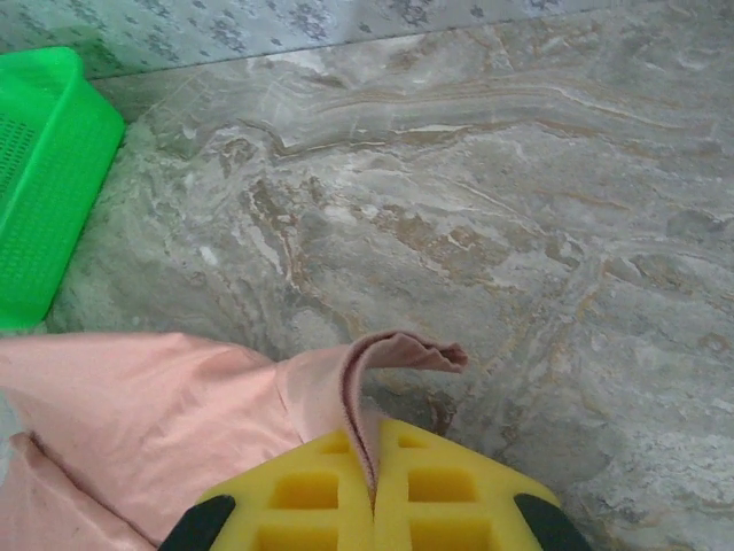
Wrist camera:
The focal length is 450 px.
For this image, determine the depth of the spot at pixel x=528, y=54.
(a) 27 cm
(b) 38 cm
(b)
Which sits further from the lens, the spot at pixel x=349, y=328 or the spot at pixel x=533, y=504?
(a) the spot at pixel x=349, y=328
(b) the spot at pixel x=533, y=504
(a)
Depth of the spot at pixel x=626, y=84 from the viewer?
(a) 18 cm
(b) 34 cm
(b)
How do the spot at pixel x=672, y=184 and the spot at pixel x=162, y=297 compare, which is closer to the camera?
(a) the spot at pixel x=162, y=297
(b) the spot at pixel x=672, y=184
(b)
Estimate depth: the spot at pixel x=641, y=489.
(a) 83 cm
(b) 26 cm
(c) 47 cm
(b)
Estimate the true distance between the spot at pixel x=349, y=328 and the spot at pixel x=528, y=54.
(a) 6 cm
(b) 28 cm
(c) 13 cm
(b)
